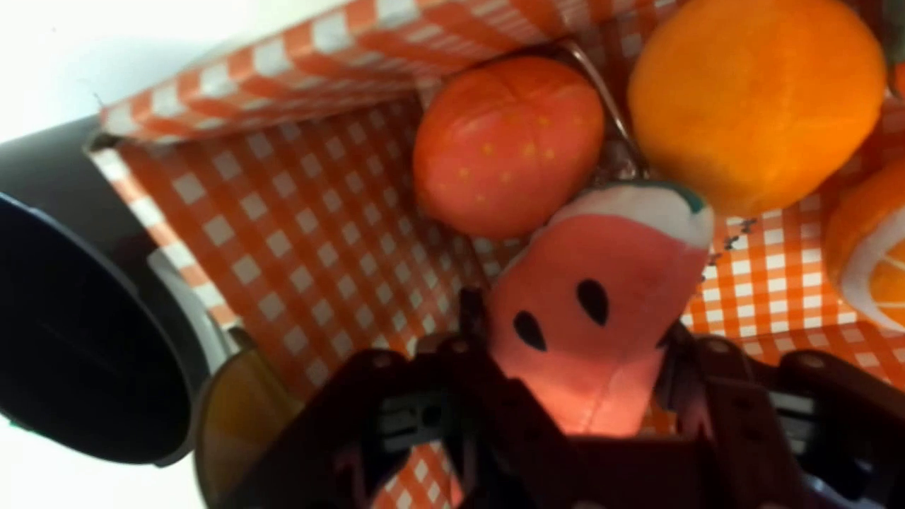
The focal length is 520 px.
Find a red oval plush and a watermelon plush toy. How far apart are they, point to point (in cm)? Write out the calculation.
Red oval plush: at (509, 148), depth ≈ 12.3 cm
Watermelon plush toy: at (621, 276), depth ≈ 12.3 cm
Offset in the image plane ≈ 4.1 cm
Depth offset = 12.3 - 12.3 = 0.0 cm
Straight-line distance = √(offset in the image plane² + depth offset²) = √(4.1² + 0.0²) = 4.1 cm
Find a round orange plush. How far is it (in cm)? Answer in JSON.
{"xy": [756, 107], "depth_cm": 11.6}
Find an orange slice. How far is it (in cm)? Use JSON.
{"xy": [877, 248], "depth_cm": 13.2}
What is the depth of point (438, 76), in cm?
13.7
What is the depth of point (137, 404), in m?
0.204
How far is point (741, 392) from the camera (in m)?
0.100
